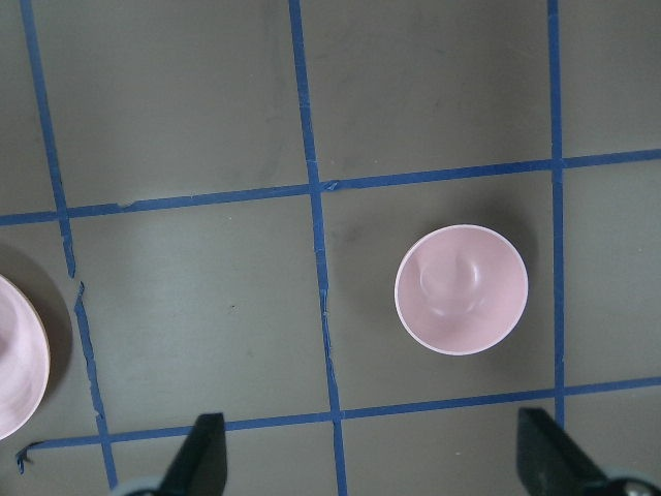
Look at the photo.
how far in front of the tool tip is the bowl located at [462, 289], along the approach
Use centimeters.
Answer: Still 32 cm.
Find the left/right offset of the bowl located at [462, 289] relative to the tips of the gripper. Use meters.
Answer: Around 0.11 m right.
